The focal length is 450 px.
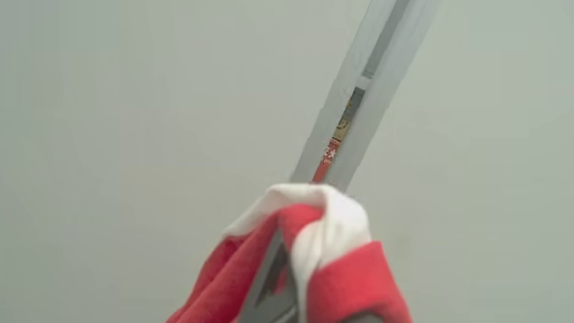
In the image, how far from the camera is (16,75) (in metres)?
0.54

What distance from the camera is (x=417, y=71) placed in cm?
62.7

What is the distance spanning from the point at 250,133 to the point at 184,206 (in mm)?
137

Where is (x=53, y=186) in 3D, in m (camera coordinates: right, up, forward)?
(-0.301, -0.032, 0.577)

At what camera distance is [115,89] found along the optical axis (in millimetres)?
562

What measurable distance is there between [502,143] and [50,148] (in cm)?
63.8

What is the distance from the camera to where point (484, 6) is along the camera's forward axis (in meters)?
0.62

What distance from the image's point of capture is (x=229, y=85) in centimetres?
58.7

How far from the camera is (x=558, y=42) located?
2.132 feet

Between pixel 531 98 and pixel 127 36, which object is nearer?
pixel 127 36

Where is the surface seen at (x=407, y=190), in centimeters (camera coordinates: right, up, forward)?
(18.5, -4.5, 67.5)

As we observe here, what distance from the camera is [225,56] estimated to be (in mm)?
576

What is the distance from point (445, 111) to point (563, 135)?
213 millimetres

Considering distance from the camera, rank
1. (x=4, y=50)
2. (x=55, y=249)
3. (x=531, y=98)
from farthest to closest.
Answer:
1. (x=531, y=98)
2. (x=55, y=249)
3. (x=4, y=50)

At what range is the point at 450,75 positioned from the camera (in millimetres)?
636

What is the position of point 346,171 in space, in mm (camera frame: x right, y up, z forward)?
(87, -16, 652)

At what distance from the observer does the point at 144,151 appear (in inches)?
23.19

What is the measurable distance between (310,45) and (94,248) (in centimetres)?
40.2

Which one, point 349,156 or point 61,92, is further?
point 349,156

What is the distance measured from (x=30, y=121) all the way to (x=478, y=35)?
59.7 centimetres

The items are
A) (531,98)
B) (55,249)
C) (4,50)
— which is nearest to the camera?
(4,50)

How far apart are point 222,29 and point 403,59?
0.24 metres
